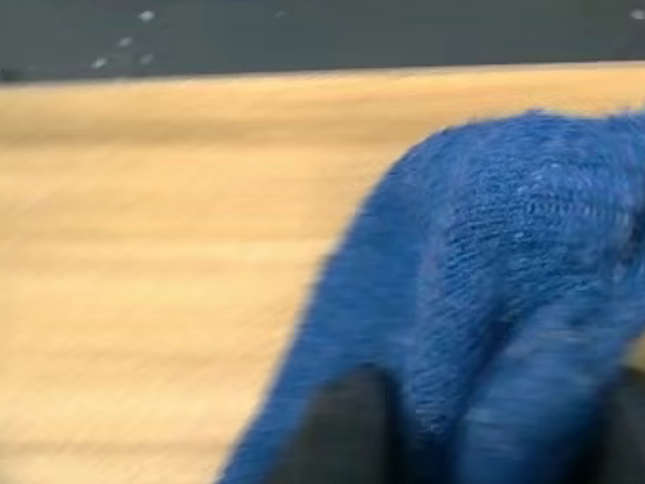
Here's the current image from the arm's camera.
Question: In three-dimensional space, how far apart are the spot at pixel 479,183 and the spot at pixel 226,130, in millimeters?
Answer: 61 millimeters

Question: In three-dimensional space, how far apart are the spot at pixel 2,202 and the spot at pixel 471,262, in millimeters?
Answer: 91 millimeters

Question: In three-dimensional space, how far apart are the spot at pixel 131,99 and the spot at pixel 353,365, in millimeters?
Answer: 77 millimeters

